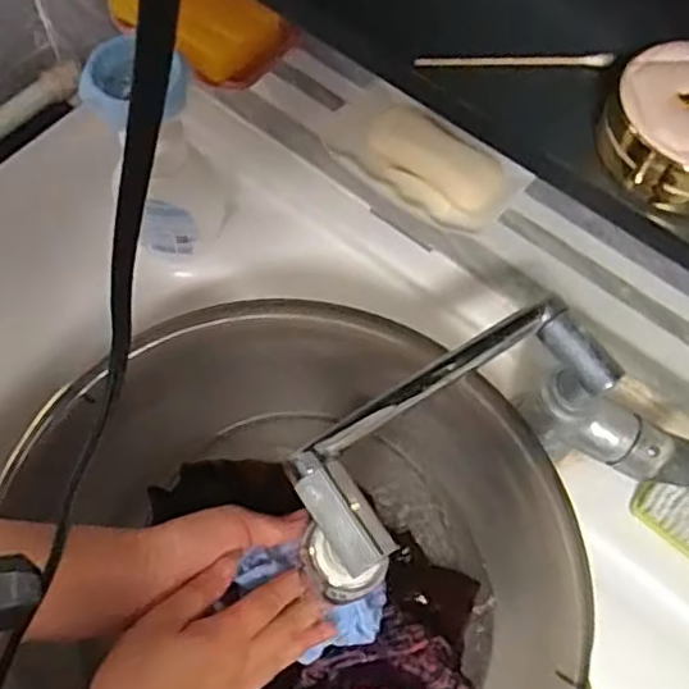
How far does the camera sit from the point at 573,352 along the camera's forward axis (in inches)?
16.95

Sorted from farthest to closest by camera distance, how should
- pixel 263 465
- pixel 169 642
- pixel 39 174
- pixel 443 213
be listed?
pixel 39 174 → pixel 263 465 → pixel 443 213 → pixel 169 642

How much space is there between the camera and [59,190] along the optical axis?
639 millimetres

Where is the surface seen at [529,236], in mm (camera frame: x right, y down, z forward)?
(130, -76, 519)

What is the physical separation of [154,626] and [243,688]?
74mm

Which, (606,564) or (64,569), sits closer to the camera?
(64,569)

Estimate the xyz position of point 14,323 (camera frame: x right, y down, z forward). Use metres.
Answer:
(-0.269, -0.017, 0.604)

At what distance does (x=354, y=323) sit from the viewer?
488mm

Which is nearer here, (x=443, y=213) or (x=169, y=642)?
(x=169, y=642)

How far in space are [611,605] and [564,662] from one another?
17.9 centimetres

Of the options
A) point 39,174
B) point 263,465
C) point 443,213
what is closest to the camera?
point 443,213

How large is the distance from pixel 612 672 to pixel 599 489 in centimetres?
15.6

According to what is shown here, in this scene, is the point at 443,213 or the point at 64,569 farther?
the point at 443,213

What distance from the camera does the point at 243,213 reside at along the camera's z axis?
656 mm

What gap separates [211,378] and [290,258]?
14.2 cm

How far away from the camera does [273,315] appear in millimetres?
482

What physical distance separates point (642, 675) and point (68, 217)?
0.61 metres

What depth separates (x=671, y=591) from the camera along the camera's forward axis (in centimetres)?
59.1

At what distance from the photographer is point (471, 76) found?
34.4cm

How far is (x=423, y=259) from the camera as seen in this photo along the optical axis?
61.7cm

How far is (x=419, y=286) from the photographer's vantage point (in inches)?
24.23

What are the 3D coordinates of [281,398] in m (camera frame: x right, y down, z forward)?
(-0.051, 0.044, 0.591)

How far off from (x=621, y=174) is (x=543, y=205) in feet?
0.57
